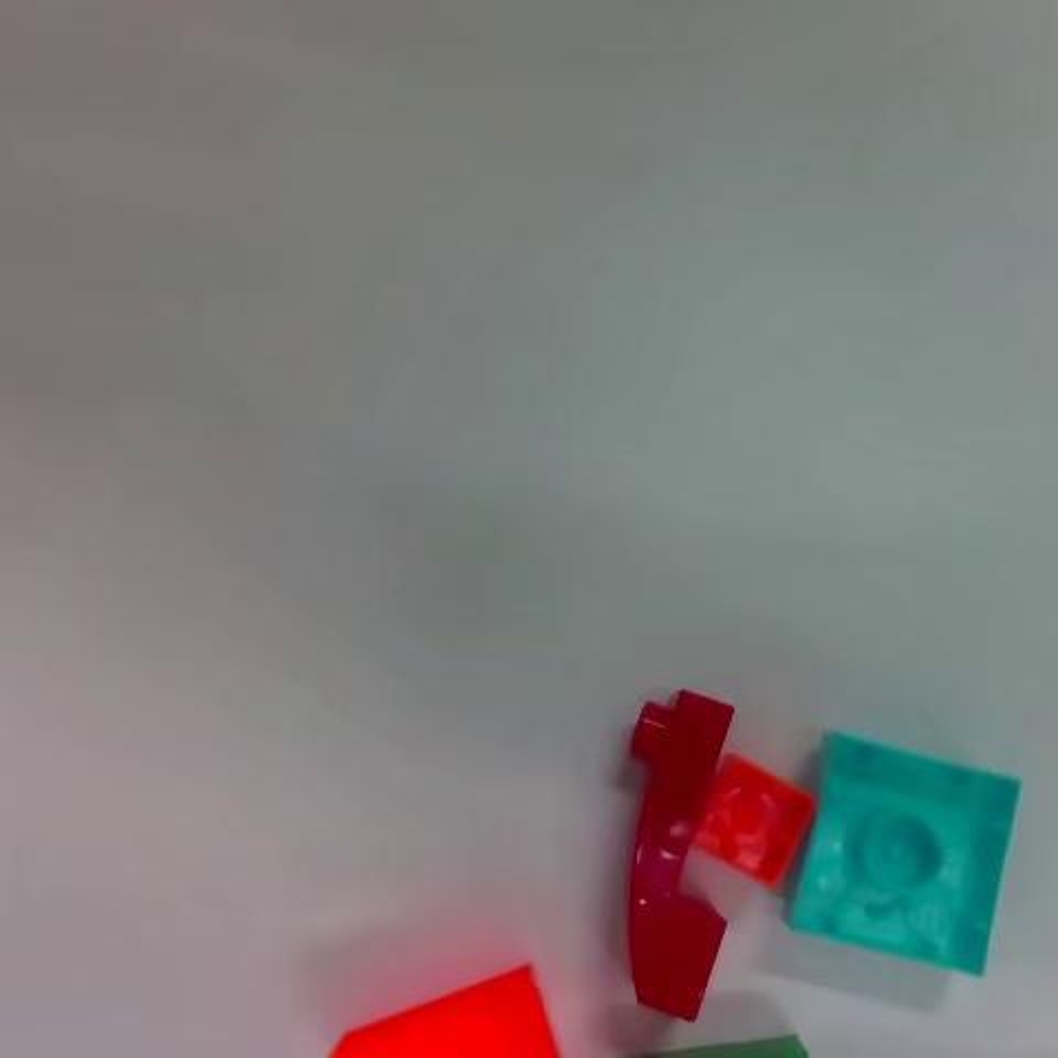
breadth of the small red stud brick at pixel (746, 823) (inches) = 0.6
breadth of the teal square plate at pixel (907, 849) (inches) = 1.2
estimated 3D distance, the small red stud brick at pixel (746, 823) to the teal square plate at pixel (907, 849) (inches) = 1.1
